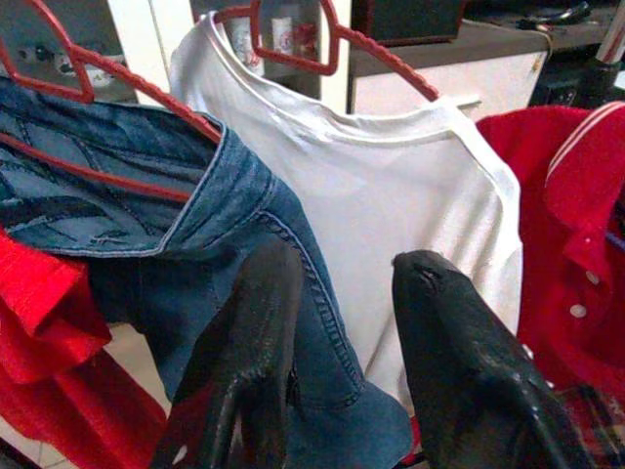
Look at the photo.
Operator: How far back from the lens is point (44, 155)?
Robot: 25.2 cm
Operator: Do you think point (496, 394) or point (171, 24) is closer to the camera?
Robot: Point (496, 394)
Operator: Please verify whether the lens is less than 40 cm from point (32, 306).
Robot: Yes
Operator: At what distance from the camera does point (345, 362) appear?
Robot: 28.2 cm
